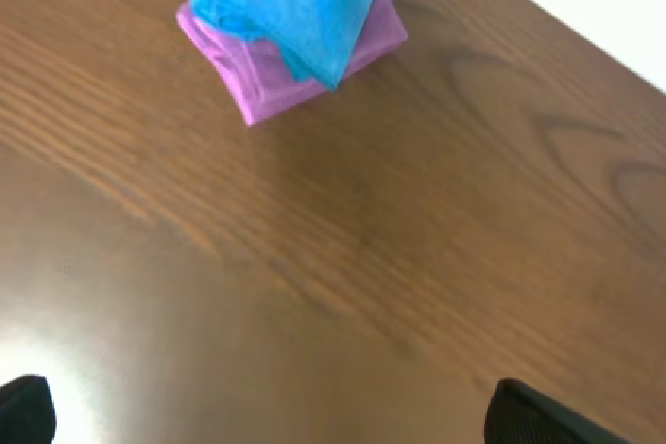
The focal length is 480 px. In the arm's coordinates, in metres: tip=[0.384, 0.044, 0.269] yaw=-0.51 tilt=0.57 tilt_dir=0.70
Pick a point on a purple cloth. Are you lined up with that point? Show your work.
Purple cloth: at (267, 92)
Spot straight below the gripper: (183, 302)
Error right in the image: about 0.057 m
Error up in the image: about 0.160 m
Image right, in the arm's axes = (cos(yaw), sin(yaw)) = (cos(-0.51), sin(-0.51)) = (0.873, -0.488)
Image up, in the arm's axes = (-sin(yaw), cos(yaw)) = (0.488, 0.873)
Move = error right * image right + error up * image up = 0.057 * (0.873, -0.488) + 0.160 * (0.488, 0.873) = (0.128, 0.112) m
Goal = tip + move = (0.384, 0.044) + (0.128, 0.112) = (0.512, 0.156) m
Length of the move = sqrt(0.128^2 + 0.112^2) = 0.170 m
Lined up (within 0.02 m)? 0.170 >= 0.02, so no
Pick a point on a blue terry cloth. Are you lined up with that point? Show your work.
Blue terry cloth: at (299, 8)
Spot straight below the gripper: (183, 302)
Error right in the image: about 0.068 m
Error up in the image: about 0.204 m
Image right, in the arm's axes = (cos(yaw), sin(yaw)) = (cos(-0.51), sin(-0.51)) = (0.873, -0.488)
Image up, in the arm's axes = (-sin(yaw), cos(yaw)) = (0.488, 0.873)
Move = error right * image right + error up * image up = 0.068 * (0.873, -0.488) + 0.204 * (0.488, 0.873) = (0.159, 0.145) m
Goal = tip + move = (0.384, 0.044) + (0.159, 0.145) = (0.543, 0.189) m
Length of the move = sqrt(0.159^2 + 0.145^2) = 0.215 m
Lined up (within 0.02 m)? 0.215 >= 0.02, so no
